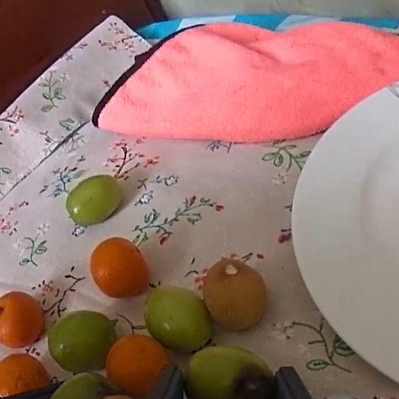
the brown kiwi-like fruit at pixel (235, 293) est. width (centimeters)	3
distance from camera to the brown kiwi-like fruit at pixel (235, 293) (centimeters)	21
